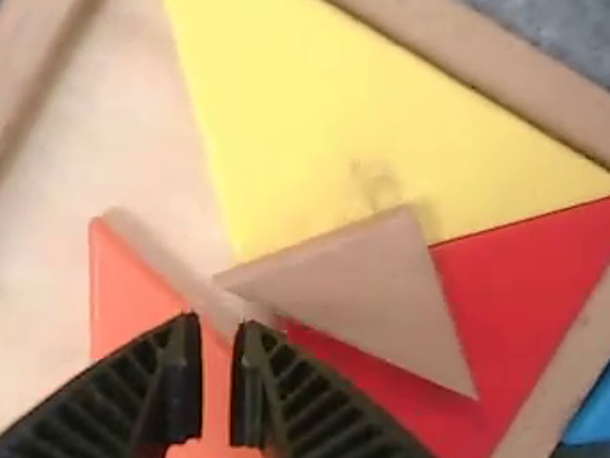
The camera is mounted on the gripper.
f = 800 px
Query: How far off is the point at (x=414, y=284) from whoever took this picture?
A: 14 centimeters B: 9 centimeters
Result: A: 14 centimeters
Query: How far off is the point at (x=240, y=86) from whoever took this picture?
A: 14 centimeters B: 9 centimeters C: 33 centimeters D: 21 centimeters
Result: A: 14 centimeters
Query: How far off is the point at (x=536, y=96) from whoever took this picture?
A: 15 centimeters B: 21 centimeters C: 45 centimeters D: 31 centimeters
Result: A: 15 centimeters
